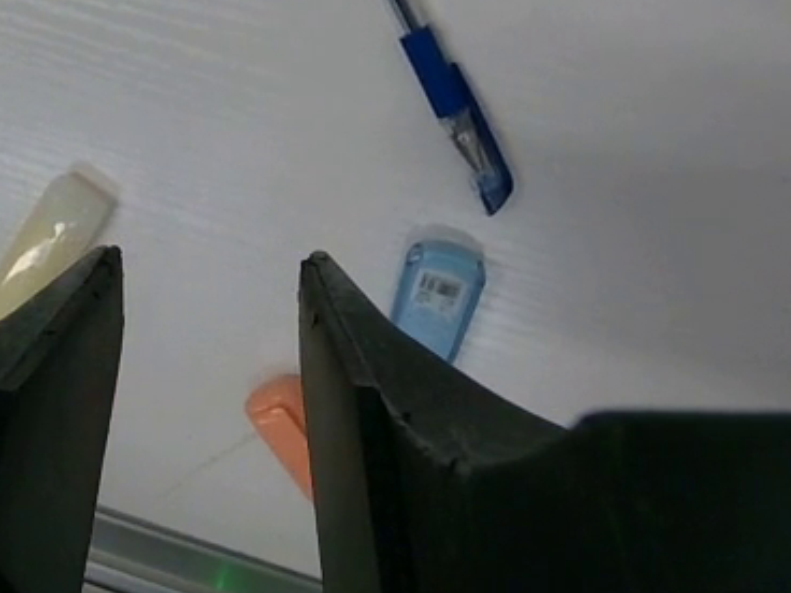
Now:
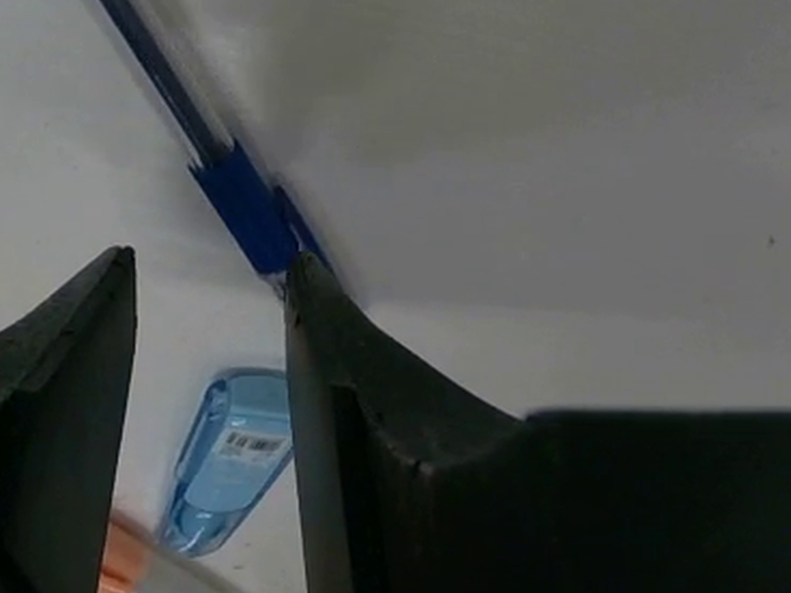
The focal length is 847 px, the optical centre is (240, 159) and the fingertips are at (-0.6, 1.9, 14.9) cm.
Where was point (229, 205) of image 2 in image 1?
[423, 65]
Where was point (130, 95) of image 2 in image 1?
out of view
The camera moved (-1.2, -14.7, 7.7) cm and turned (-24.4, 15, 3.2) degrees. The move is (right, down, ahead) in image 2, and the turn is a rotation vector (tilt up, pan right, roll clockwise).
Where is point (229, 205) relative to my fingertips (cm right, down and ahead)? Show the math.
Same point in image 1: (423, 65)
Lens distortion: small
With the camera's turn undone = (423, 65) rotated by (24.4, -15, -3.2) degrees = (188, -345)
Disparity in y = -345 - 205 = -550 px
Pixels from centre = -345 - 159 = -504 px
Depth = (focal length * move down - pixels from centre * move ahead) / disparity = (847 * (-14.7) - (-504) * 7.7) / (-550) = (-12450.9 - (-3880.8)) / (-550) = -8570.1 / (-550) = 15.6 cm
Right of the camera = (x - centre x) * depth / focal length = (229 - 240) * 15.6 / 847 = -0.2 cm
Down from the camera = (y - centre y) * depth / focal length = (205 - 159) * 15.6 / 847 = 0.8 cm
Offset = (right, down, depth) - fingertips = (-0.2, 0.8, 15.6) - (-0.6, 1.9, 14.9) = (0.4, -1.1, 0.7) cm
Is that point where the fingertips would close? maybe
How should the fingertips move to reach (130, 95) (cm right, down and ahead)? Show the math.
Same point in image 1: out of view, so can't triangulate
Estimated depth: about 14.7 cm
Right of the camera = (x - centre x) * depth / focal length = (130 - 240) * 14.7 / 847 = -1.9 cm
Down from the camera = (y - centre y) * depth / focal length = (95 - 159) * 14.7 / 847 = -1.1 cm
Offset = (right, down, depth) - fingertips = (-1.9, -1.1, 14.7) - (-0.6, 1.9, 14.9) = (-1.3, -3.0, -0.2) cm
Is that point where the fingertips would close? no
